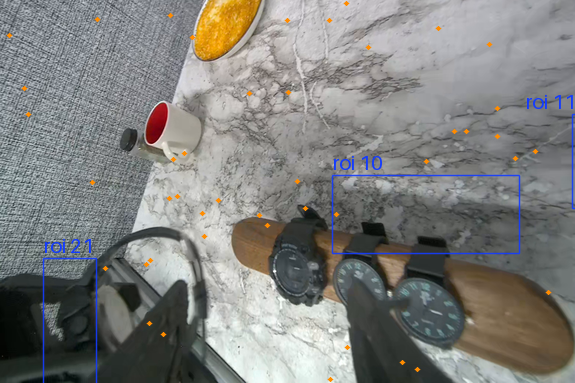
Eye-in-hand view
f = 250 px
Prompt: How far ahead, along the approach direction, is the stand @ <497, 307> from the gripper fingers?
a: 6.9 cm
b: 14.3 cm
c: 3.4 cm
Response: c

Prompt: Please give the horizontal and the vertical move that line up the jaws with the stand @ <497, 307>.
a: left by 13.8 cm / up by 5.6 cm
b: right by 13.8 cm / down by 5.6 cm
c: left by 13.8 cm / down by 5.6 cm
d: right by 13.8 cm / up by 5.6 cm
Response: b

